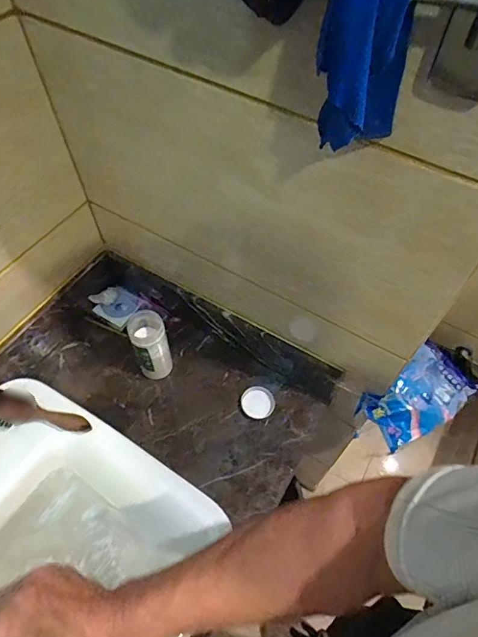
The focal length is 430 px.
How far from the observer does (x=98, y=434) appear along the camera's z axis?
651 millimetres

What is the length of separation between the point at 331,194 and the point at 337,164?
3.9 centimetres

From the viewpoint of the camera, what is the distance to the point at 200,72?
454 millimetres

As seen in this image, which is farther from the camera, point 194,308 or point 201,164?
point 194,308

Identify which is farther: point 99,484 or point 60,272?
point 60,272

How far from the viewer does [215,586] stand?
14.57 inches

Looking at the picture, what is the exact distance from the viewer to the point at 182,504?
0.615m

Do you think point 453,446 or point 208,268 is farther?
point 453,446

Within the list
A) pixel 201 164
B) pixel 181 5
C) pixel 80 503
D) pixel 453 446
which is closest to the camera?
pixel 181 5

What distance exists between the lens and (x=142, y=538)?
619 millimetres

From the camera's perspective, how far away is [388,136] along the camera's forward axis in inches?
15.40

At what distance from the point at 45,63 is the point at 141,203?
22.1cm

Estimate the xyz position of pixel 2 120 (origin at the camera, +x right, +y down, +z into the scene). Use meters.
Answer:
(-0.316, -0.266, 0.582)

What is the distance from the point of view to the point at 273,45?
0.394 m

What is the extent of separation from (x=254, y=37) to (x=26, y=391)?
577 millimetres

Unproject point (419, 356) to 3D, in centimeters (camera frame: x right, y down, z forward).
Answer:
(32.9, 7.0, 78.4)

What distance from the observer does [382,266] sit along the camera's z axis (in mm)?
516

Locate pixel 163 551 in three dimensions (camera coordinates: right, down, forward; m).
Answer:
(-0.102, 0.316, 0.607)

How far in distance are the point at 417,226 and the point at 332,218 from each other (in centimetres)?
9.7

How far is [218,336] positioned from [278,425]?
0.202 meters

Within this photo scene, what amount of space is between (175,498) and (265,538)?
0.273 metres

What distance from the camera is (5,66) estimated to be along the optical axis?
1.825ft

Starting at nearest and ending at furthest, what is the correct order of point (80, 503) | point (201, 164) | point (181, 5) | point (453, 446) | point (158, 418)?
point (181, 5) → point (201, 164) → point (80, 503) → point (158, 418) → point (453, 446)
